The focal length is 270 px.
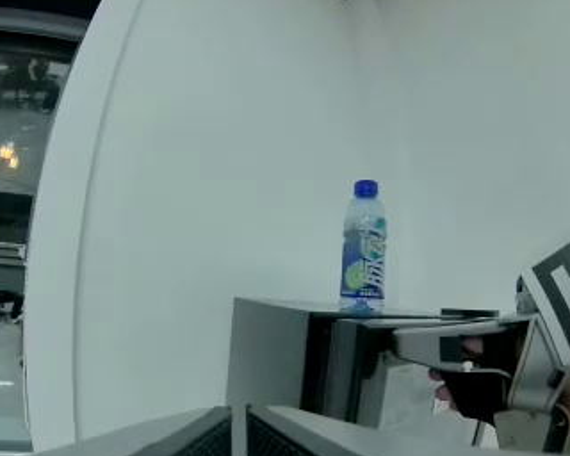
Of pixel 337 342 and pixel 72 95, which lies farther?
pixel 72 95

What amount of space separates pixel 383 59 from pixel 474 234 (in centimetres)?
82.7

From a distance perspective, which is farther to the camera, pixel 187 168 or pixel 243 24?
pixel 243 24

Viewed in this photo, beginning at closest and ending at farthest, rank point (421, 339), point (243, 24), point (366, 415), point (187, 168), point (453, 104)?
point (421, 339) → point (366, 415) → point (187, 168) → point (243, 24) → point (453, 104)

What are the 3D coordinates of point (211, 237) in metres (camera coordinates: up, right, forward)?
(-0.021, -0.171, 0.611)

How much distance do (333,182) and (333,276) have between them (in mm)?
311

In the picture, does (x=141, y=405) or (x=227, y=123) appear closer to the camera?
(x=141, y=405)

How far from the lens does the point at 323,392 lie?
0.928ft

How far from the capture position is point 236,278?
63.4 centimetres

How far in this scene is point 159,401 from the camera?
1.534ft

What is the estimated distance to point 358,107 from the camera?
3.596 ft

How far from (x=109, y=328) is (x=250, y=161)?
21.06 inches

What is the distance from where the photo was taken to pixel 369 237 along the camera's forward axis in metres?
0.41

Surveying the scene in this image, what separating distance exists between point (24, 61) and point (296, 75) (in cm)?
92.5

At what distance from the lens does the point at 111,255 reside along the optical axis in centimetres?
47.0

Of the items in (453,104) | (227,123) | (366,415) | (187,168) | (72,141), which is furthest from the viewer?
(453,104)

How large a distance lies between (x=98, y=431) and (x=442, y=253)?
108.1 cm

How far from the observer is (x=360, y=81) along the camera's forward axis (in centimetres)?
115.5

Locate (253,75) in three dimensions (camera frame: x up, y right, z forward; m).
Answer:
(0.464, -0.080, 0.775)

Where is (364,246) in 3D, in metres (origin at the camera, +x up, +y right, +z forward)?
(-0.027, 0.121, 0.413)

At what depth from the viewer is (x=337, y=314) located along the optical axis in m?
0.31

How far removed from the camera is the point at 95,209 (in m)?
0.46

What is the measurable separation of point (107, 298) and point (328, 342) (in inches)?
17.15
